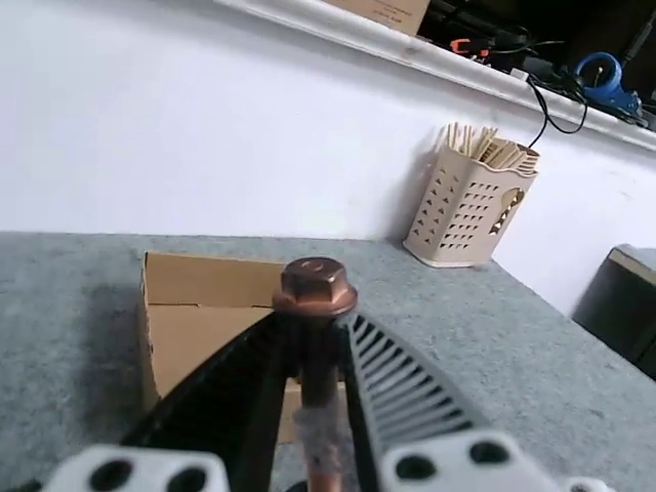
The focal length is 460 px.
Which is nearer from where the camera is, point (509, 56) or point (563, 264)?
point (509, 56)

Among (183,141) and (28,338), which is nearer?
(28,338)

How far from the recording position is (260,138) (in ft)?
1.623

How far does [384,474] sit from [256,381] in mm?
37

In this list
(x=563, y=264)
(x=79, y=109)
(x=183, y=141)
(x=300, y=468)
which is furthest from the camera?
(x=563, y=264)

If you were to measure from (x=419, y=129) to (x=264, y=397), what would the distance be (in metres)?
0.550

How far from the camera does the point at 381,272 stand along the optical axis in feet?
1.954

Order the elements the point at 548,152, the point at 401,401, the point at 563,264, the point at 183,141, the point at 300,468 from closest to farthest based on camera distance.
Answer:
the point at 401,401 → the point at 300,468 → the point at 183,141 → the point at 548,152 → the point at 563,264

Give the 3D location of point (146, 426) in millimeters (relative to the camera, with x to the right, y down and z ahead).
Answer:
(-34, 34, 87)

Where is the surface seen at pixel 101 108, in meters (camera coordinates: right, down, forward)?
(-0.196, -0.119, 0.403)

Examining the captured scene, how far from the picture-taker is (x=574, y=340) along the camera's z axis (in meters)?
0.592

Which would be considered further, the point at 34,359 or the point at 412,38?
the point at 412,38

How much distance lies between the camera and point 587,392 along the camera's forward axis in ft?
1.616

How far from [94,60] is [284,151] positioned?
0.203 meters

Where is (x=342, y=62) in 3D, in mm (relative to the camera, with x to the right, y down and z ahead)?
(16, -195, 493)

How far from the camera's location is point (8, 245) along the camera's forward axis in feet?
1.305

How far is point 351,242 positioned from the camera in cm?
64.5

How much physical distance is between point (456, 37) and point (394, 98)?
156mm

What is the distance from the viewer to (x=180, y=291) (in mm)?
391

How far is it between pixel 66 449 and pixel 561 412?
418 millimetres

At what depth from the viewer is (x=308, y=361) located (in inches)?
4.83

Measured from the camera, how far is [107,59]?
0.386 metres

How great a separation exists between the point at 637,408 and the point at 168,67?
58.5 centimetres
